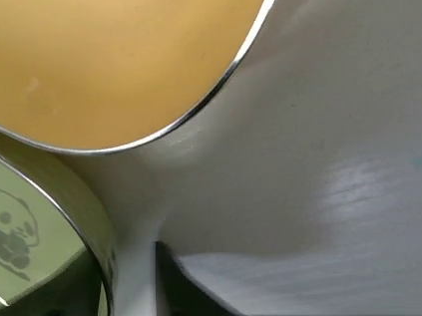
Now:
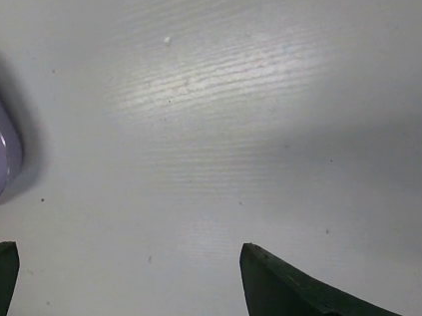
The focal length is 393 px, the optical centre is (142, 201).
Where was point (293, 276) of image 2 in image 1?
on the gripper
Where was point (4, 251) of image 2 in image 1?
on the gripper
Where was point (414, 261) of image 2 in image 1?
out of view
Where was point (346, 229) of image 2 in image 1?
out of view
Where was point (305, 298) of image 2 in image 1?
on the gripper
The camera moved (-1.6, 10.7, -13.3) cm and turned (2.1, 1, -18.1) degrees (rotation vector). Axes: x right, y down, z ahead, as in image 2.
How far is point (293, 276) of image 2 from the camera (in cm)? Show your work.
Match in image 1: it moves with the camera, so can't triangulate
Depth ≈ 10.6 cm
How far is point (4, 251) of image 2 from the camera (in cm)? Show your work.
Match in image 1: it moves with the camera, so can't triangulate
Depth ≈ 13.6 cm
